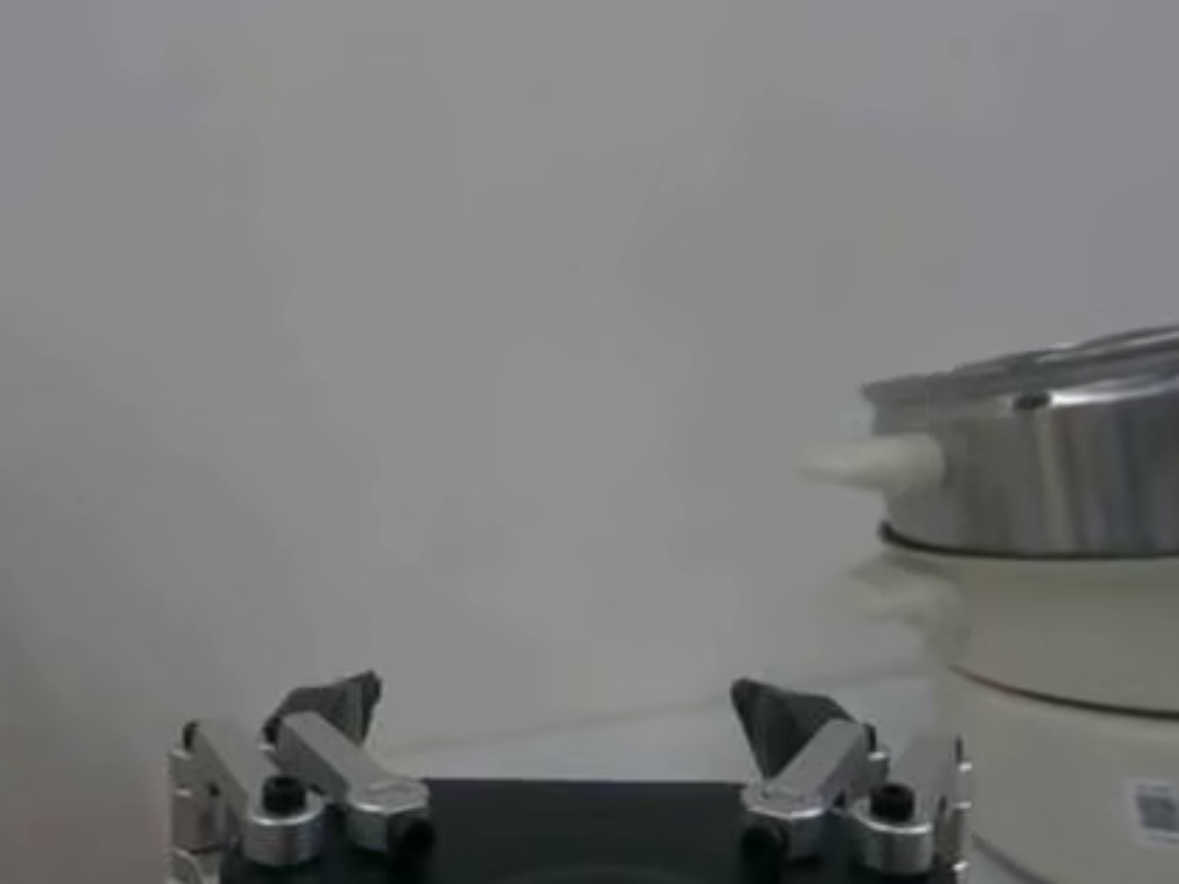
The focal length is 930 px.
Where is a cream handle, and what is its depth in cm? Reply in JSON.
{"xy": [894, 464], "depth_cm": 40.3}
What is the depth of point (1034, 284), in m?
0.634
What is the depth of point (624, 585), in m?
0.691
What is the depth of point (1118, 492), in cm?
32.8
